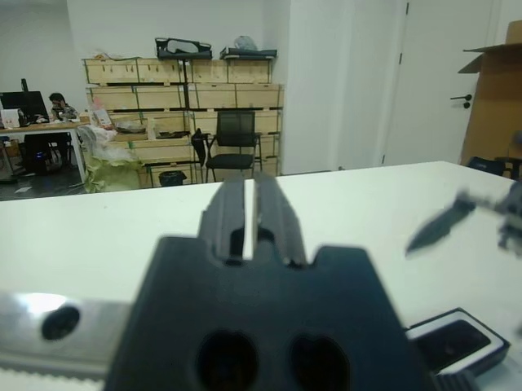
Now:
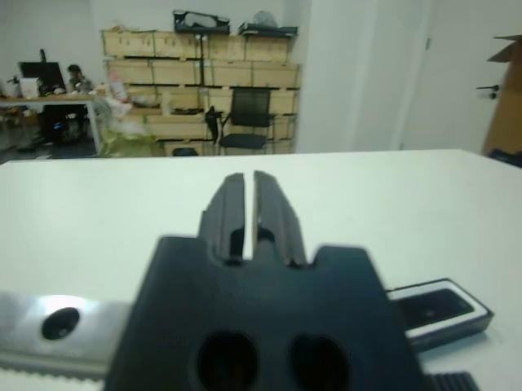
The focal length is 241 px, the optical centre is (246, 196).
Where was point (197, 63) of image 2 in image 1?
[181, 87]
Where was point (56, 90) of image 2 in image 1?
[39, 119]
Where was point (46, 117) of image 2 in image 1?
[27, 147]
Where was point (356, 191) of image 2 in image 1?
[351, 213]
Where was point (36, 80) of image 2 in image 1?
[17, 110]
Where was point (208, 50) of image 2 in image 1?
[191, 74]
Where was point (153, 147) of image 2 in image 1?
[140, 171]
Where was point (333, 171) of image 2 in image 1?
[326, 192]
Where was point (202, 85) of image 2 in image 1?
[187, 108]
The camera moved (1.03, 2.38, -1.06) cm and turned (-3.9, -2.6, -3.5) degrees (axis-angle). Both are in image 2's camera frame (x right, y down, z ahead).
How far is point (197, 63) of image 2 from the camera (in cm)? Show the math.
Same point in image 1: (181, 87)
Lens distortion: small
Corrected for the turn = (181, 87) rotated by (3.9, 2.6, 3.5) degrees = (198, 64)
Parallax in x = 198 - 197 = 1 px, too small to triangulate
Depth by eye ≈ 253.5 cm
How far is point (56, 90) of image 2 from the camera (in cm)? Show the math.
Same point in image 1: (39, 119)
Lens distortion: small
Corrected for the turn = (39, 119) rotated by (3.9, 2.6, 3.5) degrees = (58, 92)
Parallax in x = 58 - 56 = 2 px, too small to triangulate
Depth by eye ≈ 293.8 cm
